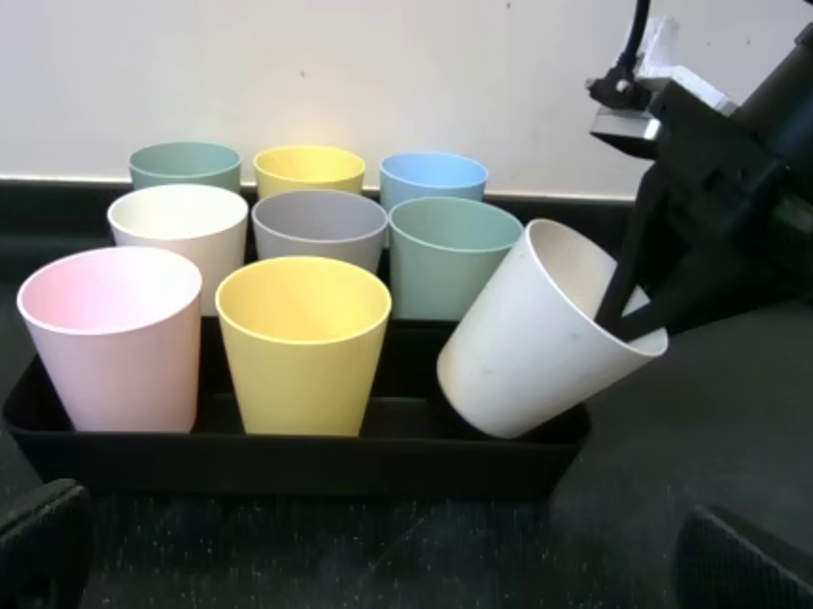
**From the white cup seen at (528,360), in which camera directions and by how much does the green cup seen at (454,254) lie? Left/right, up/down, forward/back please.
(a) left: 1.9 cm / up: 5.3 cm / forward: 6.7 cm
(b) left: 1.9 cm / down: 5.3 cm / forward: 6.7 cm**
(a) left: 1.9 cm / up: 5.3 cm / forward: 6.7 cm

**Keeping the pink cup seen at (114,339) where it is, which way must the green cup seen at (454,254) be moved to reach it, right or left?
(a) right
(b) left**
(b) left

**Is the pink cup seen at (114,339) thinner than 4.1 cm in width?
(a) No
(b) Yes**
(a) No

